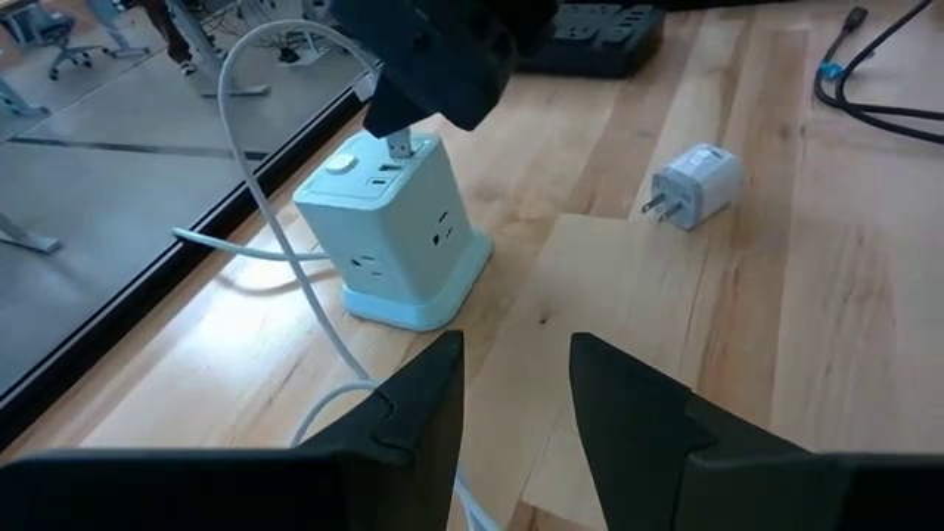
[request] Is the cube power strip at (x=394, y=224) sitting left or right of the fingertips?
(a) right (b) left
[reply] b
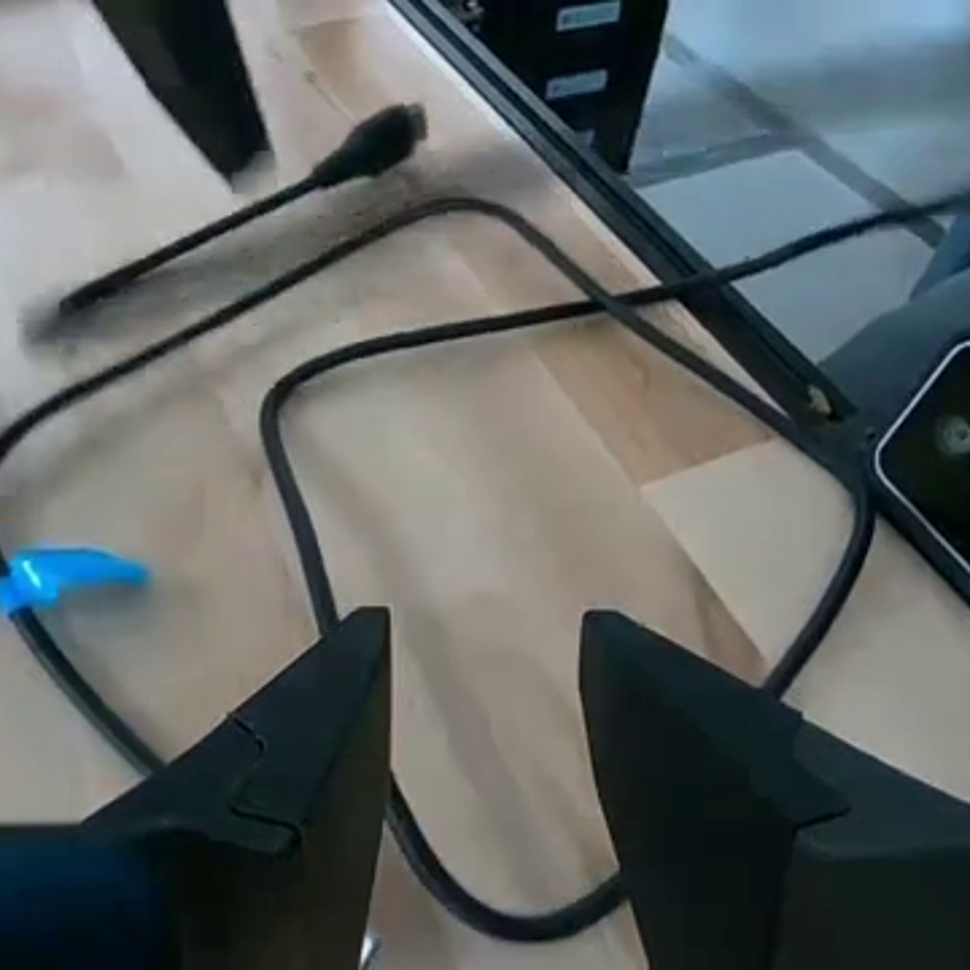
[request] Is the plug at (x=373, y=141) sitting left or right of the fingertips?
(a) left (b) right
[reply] a
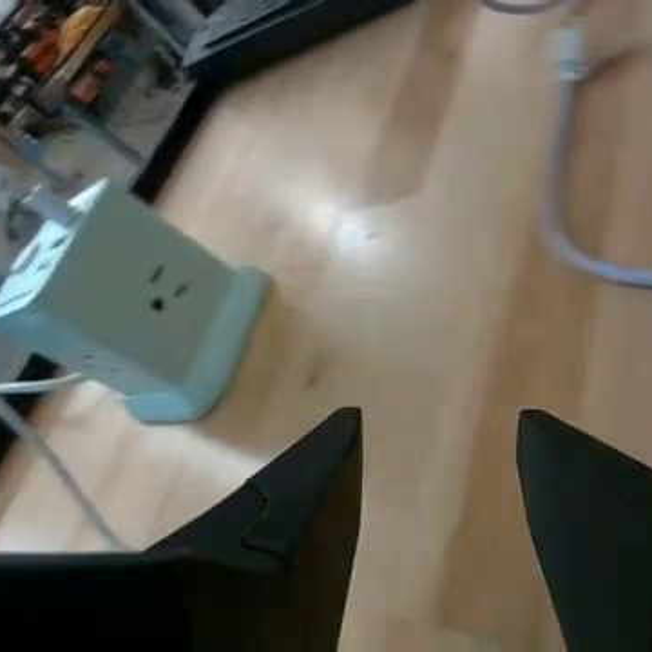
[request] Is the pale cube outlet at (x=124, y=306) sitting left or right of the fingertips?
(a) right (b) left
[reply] b
